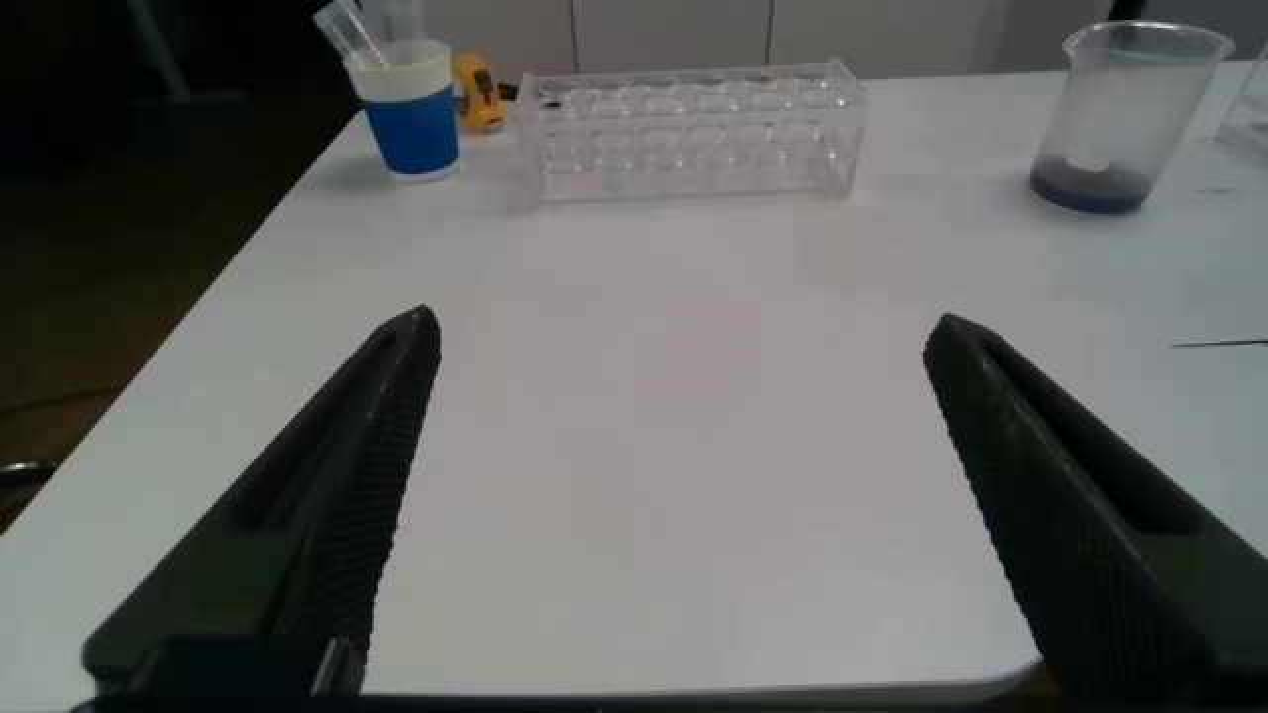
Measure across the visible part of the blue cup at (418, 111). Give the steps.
Actual size ≈ 6.4 cm
Edges: (374, 130), (452, 97)
Apparent size = √((452 − 374)² + (130 − 97)²) = 85 px
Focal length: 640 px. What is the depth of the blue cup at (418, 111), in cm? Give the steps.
Depth = focal length × actual size / apparent size = 640 × 6.4 / 85 = 48.2 cm
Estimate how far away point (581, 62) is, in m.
1.314
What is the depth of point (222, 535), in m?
0.073
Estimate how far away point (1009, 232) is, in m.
0.420
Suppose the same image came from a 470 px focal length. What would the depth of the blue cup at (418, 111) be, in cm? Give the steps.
Depth = focal length × actual size / apparent size = 470 × 6.4 / 85 = 35.4 cm
